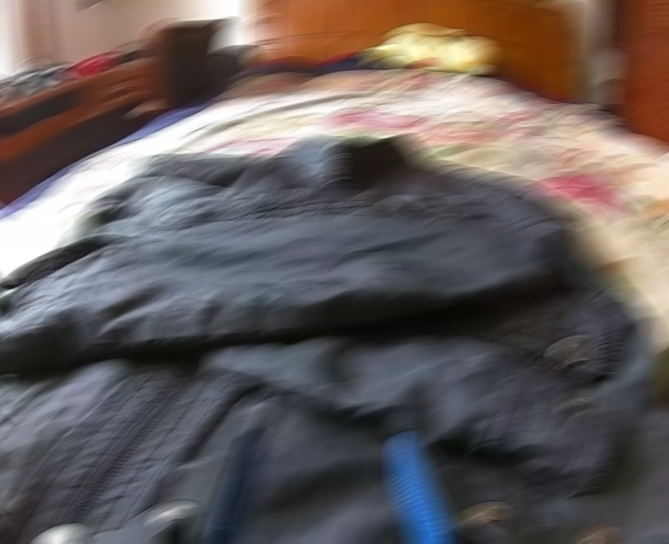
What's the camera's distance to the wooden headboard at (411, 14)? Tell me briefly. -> Approximately 55.4 in.
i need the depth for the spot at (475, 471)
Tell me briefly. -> I'd say 5.5 in.
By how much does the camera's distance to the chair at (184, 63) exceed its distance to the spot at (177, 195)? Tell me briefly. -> The gap is 32.1 in.
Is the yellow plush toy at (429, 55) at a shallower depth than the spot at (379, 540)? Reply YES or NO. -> NO.
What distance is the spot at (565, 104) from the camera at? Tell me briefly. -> The spot at (565, 104) sits about 49.0 in away.
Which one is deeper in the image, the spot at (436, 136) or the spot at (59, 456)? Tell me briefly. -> The spot at (436, 136) is further.
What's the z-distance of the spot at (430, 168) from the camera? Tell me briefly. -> It's roughly 18.4 in from the lens.
